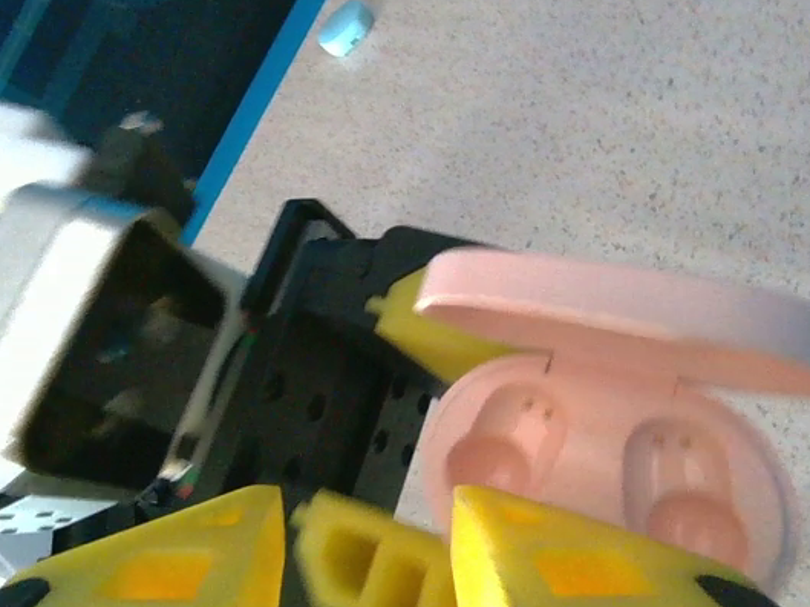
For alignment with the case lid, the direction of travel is right.
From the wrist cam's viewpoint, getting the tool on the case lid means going up.
